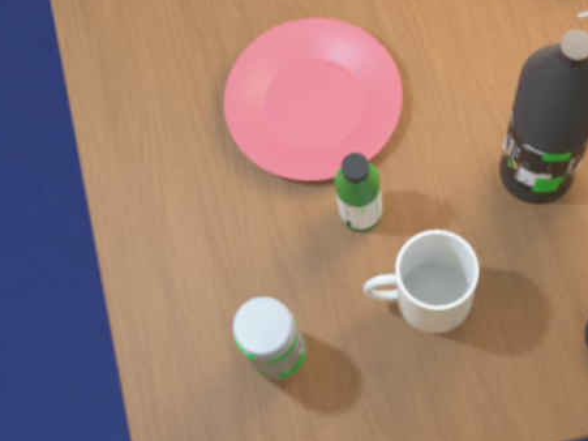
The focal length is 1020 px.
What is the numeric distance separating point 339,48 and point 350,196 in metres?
0.26

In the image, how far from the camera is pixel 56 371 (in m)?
2.16

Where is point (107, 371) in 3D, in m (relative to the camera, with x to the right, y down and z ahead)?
(-0.392, 0.316, 2.151)

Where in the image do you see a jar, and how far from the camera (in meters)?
(269,337), 1.040 meters

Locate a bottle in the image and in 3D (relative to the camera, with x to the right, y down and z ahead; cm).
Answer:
(553, 118), at (24.9, -9.8, 97.5)

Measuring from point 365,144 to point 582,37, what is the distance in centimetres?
36.2

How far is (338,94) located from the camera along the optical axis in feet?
4.14

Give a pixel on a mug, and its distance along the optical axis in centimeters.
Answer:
(432,281), 117.5 centimeters

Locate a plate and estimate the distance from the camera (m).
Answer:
(312, 98), 1.265 m

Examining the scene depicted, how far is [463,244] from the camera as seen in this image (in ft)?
3.52

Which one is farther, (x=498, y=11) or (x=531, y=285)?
(x=498, y=11)

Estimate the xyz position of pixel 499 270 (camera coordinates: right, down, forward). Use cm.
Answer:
(23.7, 5.8, 117.5)

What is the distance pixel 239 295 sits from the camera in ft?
3.93

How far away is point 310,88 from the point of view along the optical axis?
127.0cm

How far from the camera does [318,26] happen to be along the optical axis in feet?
4.20

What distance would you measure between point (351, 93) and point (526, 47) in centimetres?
22.5

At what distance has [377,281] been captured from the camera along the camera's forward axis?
1.09 metres

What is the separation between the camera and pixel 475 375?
1140mm

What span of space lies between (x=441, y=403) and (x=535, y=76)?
0.38m
